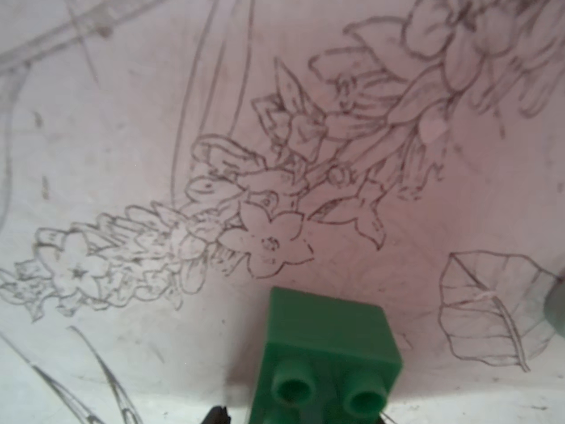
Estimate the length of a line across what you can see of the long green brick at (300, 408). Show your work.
Actual size ~ 3.2 cm
Edge pixels: (253, 400), (375, 423)
Size in pixels = sqrt((375 - 253)**2 + (423 - 400)**2) = 124 px
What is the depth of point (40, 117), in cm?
6.3
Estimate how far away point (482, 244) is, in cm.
7.5
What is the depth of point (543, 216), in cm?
7.2
